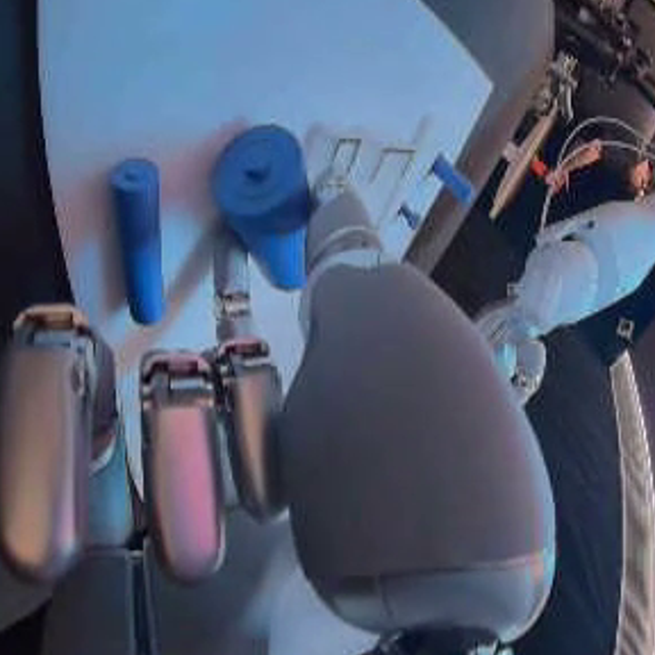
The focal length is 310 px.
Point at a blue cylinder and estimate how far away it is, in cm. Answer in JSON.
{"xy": [135, 185], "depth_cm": 7.5}
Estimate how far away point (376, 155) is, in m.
0.15
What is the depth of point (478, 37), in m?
0.18
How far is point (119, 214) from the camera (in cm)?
7.9
